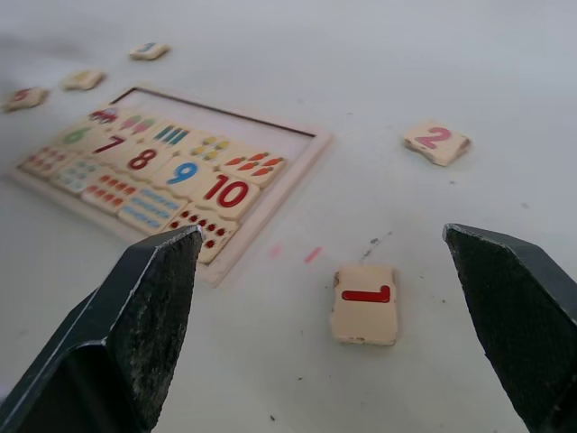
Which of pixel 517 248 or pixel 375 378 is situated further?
pixel 375 378

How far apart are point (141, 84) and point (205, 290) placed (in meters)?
0.230

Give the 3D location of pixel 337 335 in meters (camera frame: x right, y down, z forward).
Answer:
(0.021, 0.050, 0.148)

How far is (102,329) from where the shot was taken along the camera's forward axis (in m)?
0.057

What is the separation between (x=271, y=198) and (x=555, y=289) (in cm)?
15.3

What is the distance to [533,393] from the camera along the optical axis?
0.219ft

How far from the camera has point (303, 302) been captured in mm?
161

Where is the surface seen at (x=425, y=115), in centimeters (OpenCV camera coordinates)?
(9.2, -6.7, 23.8)

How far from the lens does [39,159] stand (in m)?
0.257

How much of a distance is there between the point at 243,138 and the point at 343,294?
13.6cm

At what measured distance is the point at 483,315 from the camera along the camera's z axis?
8.4 centimetres

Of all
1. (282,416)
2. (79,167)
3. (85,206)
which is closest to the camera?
(282,416)

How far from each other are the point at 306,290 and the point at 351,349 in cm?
3.3

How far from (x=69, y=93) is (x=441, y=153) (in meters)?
0.328

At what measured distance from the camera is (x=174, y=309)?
0.264 ft

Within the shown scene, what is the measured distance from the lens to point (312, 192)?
20.6cm

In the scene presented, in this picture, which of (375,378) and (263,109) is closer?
(375,378)

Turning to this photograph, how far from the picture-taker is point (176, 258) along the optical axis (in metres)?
0.083

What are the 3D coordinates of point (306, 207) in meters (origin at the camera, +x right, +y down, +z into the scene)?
(0.010, -0.004, 0.198)

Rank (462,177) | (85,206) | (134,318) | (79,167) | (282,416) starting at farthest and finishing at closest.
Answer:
(79,167), (85,206), (462,177), (282,416), (134,318)

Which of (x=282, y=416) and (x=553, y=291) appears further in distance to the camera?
(x=282, y=416)

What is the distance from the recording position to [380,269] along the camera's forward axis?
0.165 metres

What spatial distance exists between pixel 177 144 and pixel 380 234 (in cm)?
15.2
